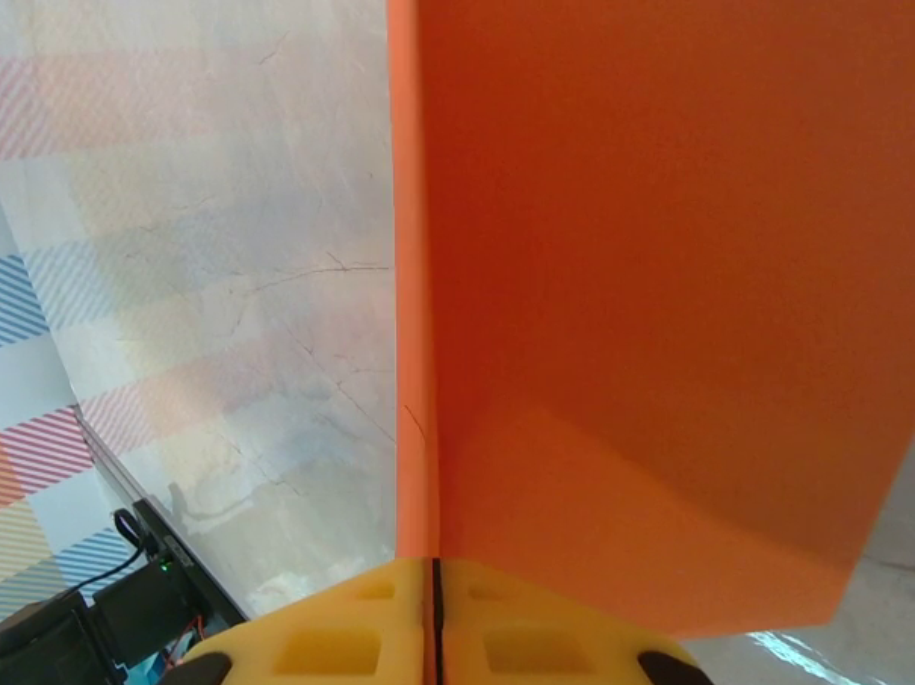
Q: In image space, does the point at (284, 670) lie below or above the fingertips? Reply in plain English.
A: The point at (284, 670) appears below the fingertips in the photo.
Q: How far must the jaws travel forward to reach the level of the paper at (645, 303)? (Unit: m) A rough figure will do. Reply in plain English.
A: Roughly 0.02 metres ahead of the tips.
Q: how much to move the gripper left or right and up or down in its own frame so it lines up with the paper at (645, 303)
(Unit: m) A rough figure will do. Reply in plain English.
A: Move the gripper 0.03 metres to the right and 0.04 metres up.
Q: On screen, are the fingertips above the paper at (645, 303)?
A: No.
